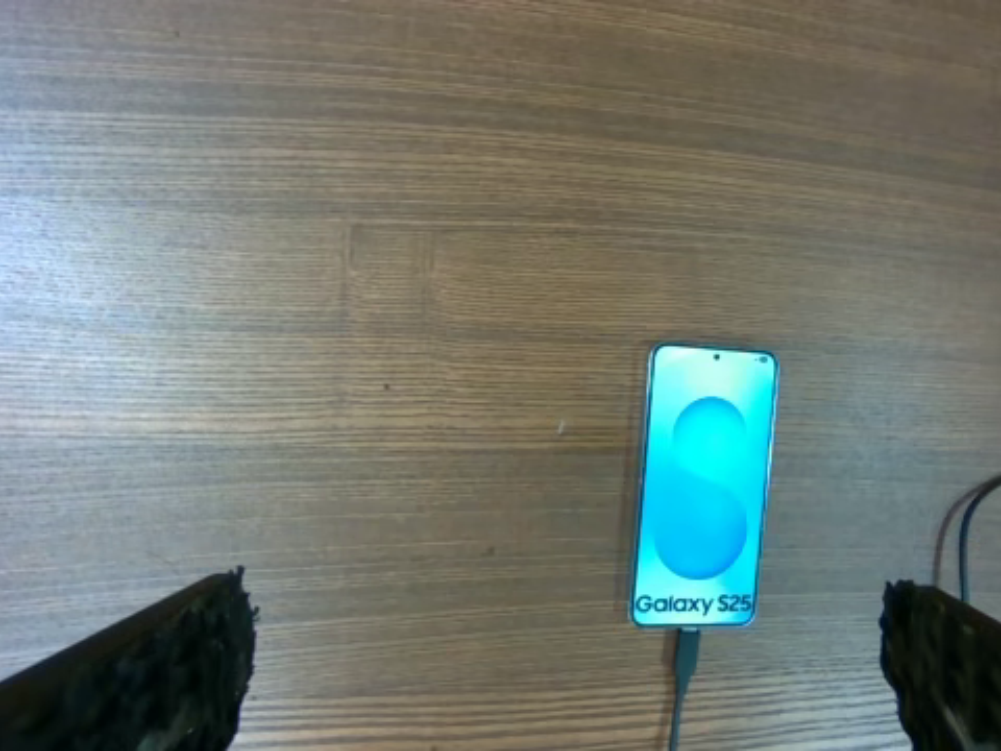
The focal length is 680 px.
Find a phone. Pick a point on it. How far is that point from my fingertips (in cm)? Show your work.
Where the fingertips would meet: pixel (574, 617), depth ≈ 9.5 cm
Phone: pixel (712, 395), depth ≈ 34.7 cm
Forward = object depth − fingertip depth = 34.7 − 9.5 = 25.2 cm
Right of the fingertips ≈ 6.8 cm
Down from the fingertips ≈ -2.5 cm
Distance = √(forward² + right² + down²) = √(25.2² + 6.8² + (-2.5)²) = 26.2 cm
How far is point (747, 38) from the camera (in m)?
0.350
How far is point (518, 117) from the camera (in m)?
0.325
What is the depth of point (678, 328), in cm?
34.9
